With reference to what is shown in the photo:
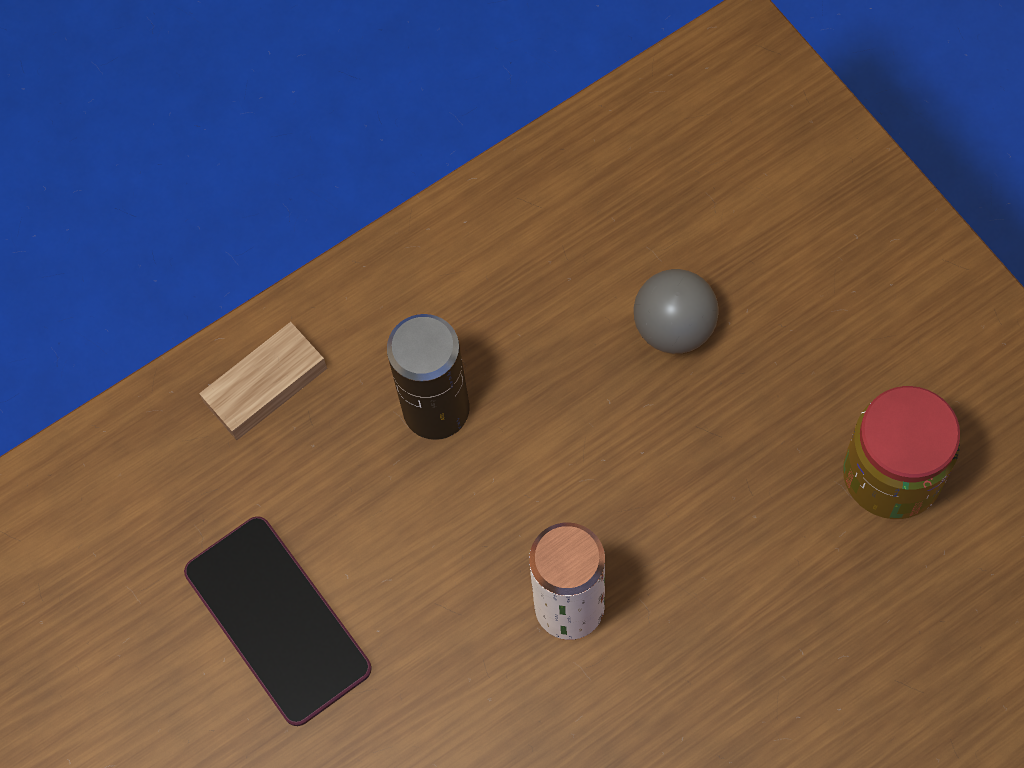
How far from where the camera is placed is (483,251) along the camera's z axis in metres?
1.594

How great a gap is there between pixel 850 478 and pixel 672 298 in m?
0.193

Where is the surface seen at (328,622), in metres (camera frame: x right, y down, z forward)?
(-0.139, 0.181, 1.475)

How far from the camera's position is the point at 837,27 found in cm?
234.9

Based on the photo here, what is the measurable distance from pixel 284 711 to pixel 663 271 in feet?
1.463

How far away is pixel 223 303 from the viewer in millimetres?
2248

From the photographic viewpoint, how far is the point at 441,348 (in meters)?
1.418

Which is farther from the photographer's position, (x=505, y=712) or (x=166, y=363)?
(x=166, y=363)

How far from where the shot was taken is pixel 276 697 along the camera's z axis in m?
1.456

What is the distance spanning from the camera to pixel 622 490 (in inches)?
59.57

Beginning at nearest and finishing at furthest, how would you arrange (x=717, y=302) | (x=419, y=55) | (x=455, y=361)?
(x=455, y=361), (x=717, y=302), (x=419, y=55)

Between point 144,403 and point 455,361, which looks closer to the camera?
point 455,361

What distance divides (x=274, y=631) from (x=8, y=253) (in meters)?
0.969

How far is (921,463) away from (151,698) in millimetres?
599

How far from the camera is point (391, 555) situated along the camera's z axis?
4.926ft

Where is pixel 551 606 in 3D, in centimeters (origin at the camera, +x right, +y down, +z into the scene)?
(2.8, 15.9, 138.8)

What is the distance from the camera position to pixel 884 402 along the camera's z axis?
1.427 metres
